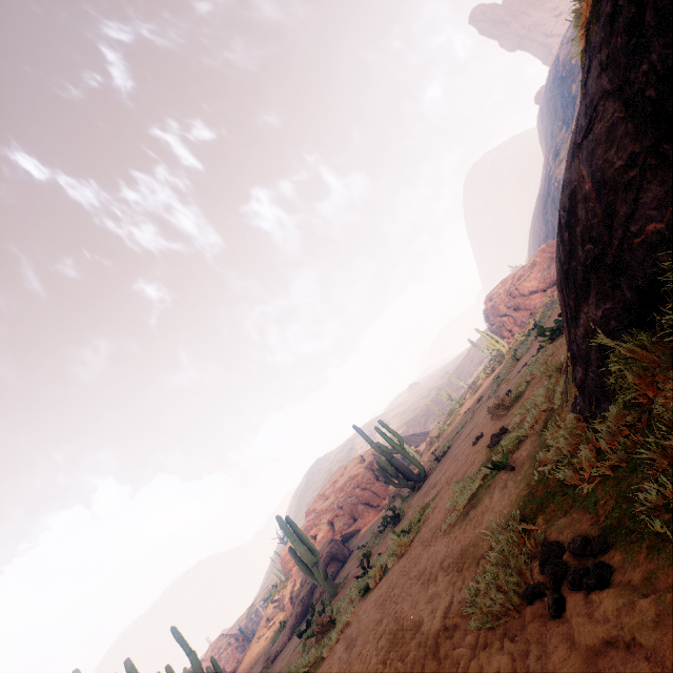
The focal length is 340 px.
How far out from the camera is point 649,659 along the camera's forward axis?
1380 mm

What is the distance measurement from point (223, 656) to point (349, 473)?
2786 centimetres

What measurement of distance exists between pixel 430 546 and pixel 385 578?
86.1 inches

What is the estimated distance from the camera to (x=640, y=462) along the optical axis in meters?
2.29

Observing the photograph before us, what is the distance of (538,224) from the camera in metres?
66.7

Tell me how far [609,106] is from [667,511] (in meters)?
3.04

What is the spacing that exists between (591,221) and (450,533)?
486 centimetres

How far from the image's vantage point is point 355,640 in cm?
583

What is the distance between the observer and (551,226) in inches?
2223

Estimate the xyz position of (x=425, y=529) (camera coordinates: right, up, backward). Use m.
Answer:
(1.93, -4.19, -7.31)

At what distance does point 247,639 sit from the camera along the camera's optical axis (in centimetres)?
3588

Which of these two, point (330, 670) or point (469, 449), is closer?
point (330, 670)

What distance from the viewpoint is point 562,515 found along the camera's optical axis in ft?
9.34

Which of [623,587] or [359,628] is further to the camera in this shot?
[359,628]

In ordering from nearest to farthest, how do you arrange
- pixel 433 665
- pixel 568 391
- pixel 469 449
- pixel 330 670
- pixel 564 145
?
1. pixel 433 665
2. pixel 568 391
3. pixel 330 670
4. pixel 469 449
5. pixel 564 145

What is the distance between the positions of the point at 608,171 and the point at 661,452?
2242 mm

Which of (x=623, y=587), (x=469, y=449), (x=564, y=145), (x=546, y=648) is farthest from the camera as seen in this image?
(x=564, y=145)

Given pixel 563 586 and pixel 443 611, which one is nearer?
pixel 563 586

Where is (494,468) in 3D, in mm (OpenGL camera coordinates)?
(2203, -1837, -4684)

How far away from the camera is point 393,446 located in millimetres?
15188

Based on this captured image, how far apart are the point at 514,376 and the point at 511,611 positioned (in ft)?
37.5

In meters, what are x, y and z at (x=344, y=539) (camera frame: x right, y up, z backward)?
(0.54, -13.84, -22.89)

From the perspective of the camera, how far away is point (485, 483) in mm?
5605
